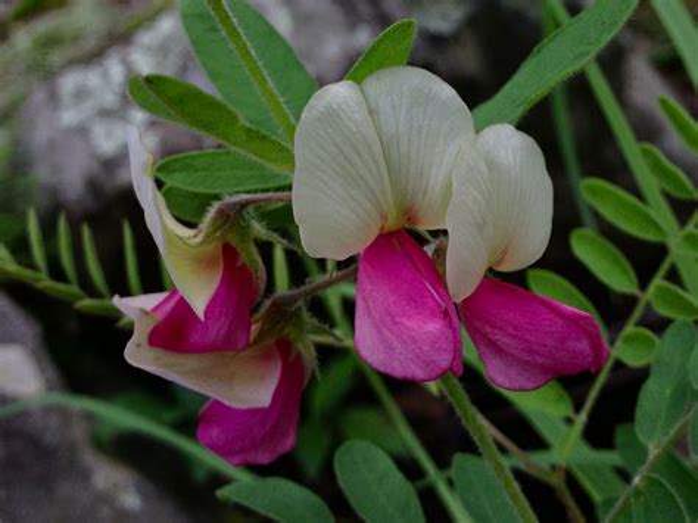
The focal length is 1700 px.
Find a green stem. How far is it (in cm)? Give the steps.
Position in the image: (607, 370)
Edges: (558, 461), (667, 255)
Size in pixels = √((667 − 558)² + (461 − 255)²) = 233 px
Physical size ≈ 2.6 cm
Depth = focal length × physical size / size in pixels = 1700 × 2.6 / 233 = 19.0 cm
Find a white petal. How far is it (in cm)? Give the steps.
Position in the image: (174, 236)
Edges: (127, 137), (208, 301)
Size in pixels = √((208 − 127)² + (301 − 137)²) = 183 px
Physical size ≈ 1.6 cm
Depth = focal length × physical size / size in pixels = 1700 × 1.6 / 183 = 14.9 cm
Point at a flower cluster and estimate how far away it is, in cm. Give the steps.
Position in the image: (398, 283)
Edges: (128, 354), (548, 190)
Size in pixels = √((548 − 128)² + (354 − 190)²) = 451 px
Physical size ≈ 3.8 cm
Depth = focal length × physical size / size in pixels = 1700 × 3.8 / 451 = 14.3 cm
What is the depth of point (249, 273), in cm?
15.5
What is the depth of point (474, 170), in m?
0.140
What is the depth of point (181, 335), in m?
0.150
